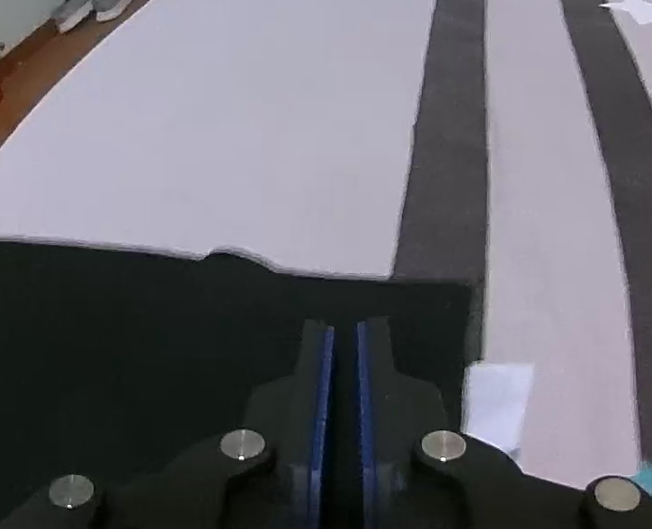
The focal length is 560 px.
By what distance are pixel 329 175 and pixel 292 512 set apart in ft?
0.70

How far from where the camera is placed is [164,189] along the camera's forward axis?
281mm

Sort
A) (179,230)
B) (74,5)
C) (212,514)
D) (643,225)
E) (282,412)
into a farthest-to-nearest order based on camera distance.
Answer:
(74,5)
(179,230)
(643,225)
(282,412)
(212,514)

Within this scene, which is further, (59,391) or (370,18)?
(370,18)

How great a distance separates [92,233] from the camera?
10.52 inches

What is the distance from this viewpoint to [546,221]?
229 mm

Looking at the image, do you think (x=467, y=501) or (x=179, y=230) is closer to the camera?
(x=467, y=501)

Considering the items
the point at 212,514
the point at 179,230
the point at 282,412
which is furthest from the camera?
the point at 179,230

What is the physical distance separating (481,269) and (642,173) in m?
0.10

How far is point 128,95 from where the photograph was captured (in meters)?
0.35

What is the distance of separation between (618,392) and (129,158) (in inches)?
10.70

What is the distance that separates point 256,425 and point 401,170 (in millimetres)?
197

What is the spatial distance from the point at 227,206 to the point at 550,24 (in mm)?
259

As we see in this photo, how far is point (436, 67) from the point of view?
321 mm

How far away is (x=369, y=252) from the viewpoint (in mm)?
233

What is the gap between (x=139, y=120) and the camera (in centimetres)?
32.9

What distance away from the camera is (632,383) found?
0.17m

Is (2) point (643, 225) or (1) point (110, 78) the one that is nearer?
(2) point (643, 225)

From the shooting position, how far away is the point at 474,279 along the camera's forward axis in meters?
0.22

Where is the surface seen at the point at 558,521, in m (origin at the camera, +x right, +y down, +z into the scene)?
(0.031, 0.036, 0.065)

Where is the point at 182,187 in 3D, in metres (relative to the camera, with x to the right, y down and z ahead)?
(-0.074, -0.039, 0.279)

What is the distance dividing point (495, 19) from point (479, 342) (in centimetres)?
26.2

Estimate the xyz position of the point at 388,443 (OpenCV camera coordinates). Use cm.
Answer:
(0.9, 2.8, 8.4)
